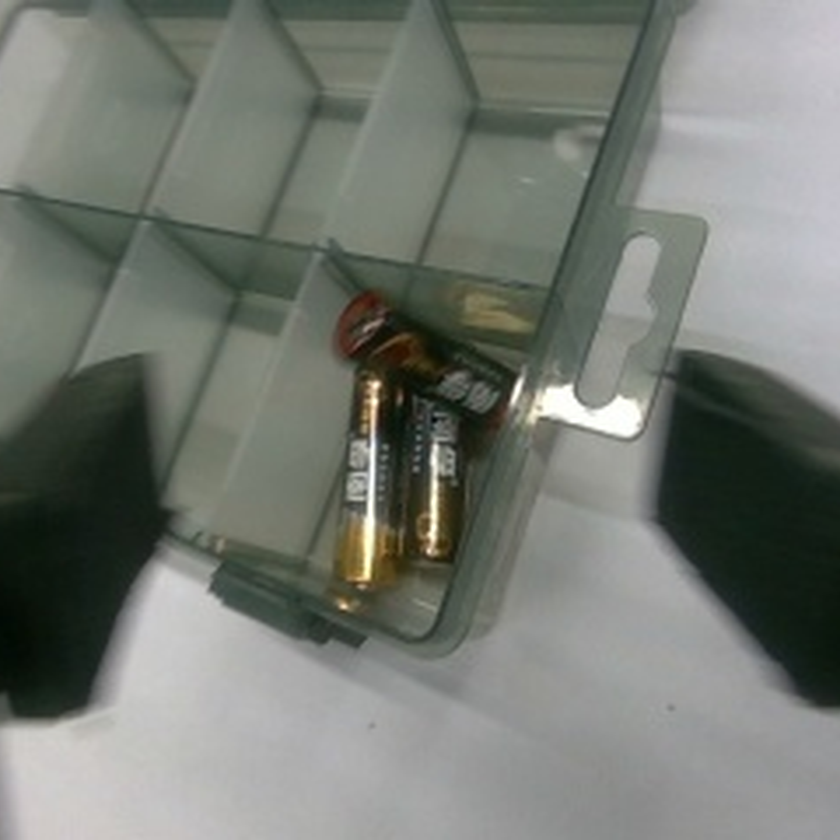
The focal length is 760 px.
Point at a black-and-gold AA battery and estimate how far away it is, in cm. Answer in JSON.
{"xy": [365, 561], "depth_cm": 15.4}
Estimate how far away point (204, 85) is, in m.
0.18
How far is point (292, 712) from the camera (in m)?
0.17
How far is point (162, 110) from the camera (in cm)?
22.9
